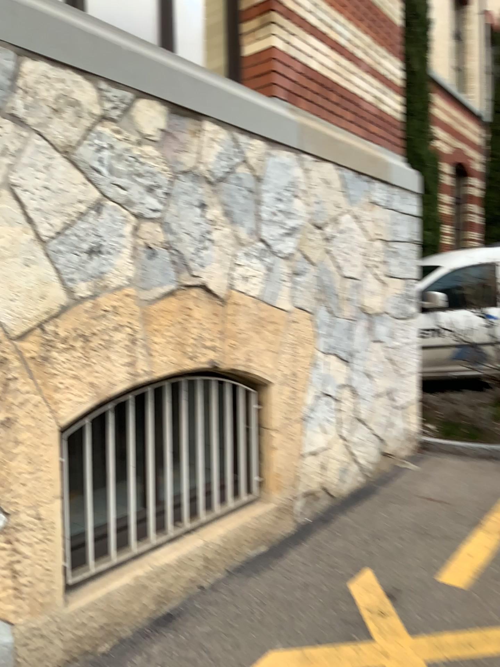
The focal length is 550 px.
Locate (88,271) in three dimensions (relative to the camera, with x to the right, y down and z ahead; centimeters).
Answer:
(-60, -21, 208)

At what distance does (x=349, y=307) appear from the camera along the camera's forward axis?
3635 mm

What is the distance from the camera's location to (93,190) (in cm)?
209

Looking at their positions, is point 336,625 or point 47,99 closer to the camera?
point 47,99

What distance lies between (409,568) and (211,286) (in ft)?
5.70

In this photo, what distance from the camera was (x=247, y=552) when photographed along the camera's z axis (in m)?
2.83

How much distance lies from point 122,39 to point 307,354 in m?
1.84

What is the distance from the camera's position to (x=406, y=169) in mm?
4301

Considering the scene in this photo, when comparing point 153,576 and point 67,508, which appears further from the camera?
point 153,576

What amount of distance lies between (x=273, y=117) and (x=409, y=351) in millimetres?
2224

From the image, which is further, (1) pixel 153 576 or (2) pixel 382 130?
(2) pixel 382 130

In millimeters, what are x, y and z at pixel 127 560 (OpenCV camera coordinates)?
(-513, 989, 2334)

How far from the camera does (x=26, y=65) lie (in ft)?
6.16

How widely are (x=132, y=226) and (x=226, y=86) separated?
1002 millimetres

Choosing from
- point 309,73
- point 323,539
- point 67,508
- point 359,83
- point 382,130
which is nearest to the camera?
point 67,508

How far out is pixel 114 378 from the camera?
2170 millimetres

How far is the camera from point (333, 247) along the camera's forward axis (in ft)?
11.3

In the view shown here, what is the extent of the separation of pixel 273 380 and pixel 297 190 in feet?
3.54

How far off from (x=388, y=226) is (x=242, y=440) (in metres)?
1.96

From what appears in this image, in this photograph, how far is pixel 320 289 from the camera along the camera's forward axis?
3357 millimetres

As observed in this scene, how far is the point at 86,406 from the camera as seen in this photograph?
2074 millimetres

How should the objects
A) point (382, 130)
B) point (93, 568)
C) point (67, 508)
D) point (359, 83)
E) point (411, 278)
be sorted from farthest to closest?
point (411, 278), point (382, 130), point (359, 83), point (93, 568), point (67, 508)

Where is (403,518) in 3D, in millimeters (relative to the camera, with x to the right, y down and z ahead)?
(952, 1183, 3395)
